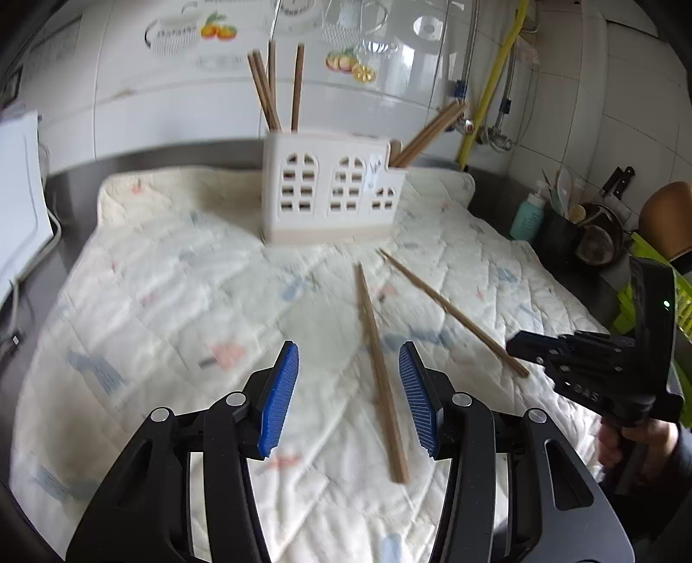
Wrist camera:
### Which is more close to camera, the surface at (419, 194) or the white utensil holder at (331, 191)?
The white utensil holder at (331, 191) is nearer the lens.

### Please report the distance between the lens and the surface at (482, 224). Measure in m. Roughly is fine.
Roughly 0.55 m.

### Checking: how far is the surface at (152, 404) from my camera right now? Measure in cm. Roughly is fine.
Roughly 13 cm from the viewpoint.

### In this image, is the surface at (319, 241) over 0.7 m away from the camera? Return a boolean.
false

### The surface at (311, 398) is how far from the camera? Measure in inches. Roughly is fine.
7 in.

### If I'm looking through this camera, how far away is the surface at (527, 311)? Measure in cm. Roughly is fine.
The surface at (527, 311) sits about 30 cm away.

